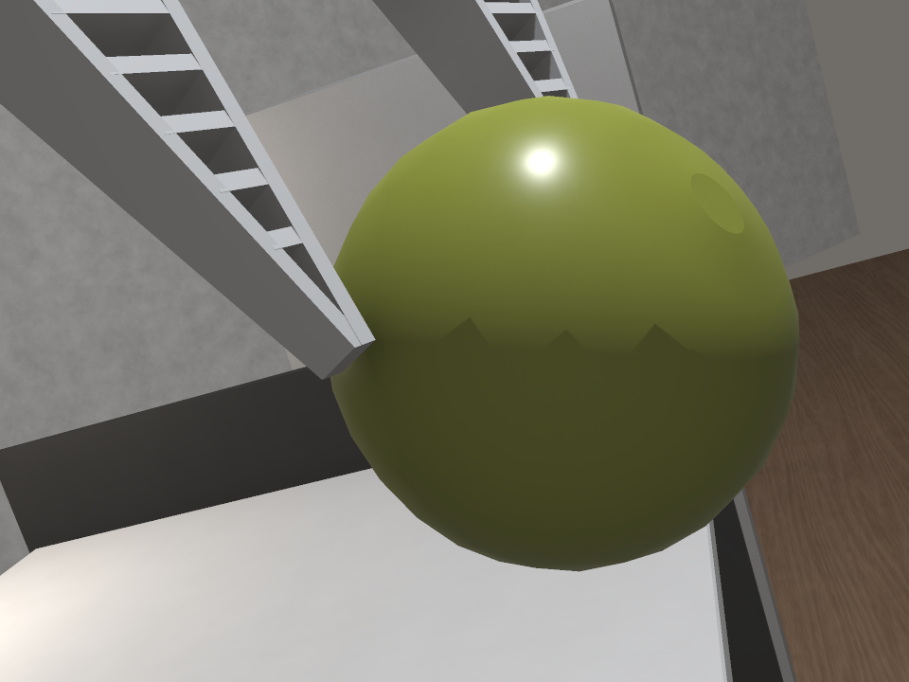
How far off is the surface at column 712, row 253 from whoever took this picture? Tell me briefly. The camera is 0.15m from the surface at column 712, row 253.
what depth is the surface at column 574, row 393 at
Tell me briefly. That's 0.15m.
how about the surface at column 87, row 217, is it farther than 2m from the camera Yes
So is the surface at column 407, row 106 further from the camera than 3m, would you say? No
Estimate the distance between the camera and the surface at column 694, row 310. Tell me briefly. 0.15m, roughly.
Can you tell me which is farther away, the surface at column 533, row 16 or the surface at column 146, row 48? Tell me briefly. The surface at column 533, row 16, it's more distant.
